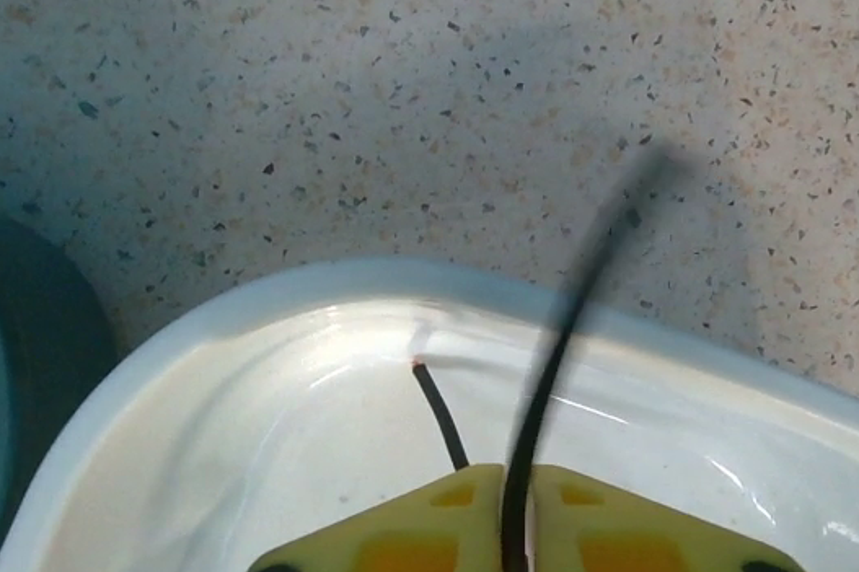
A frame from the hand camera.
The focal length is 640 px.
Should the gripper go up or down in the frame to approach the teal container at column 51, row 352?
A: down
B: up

B

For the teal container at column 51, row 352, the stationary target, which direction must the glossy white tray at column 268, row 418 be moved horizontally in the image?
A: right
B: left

B

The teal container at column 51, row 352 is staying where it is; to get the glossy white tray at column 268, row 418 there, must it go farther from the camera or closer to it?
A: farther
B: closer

B

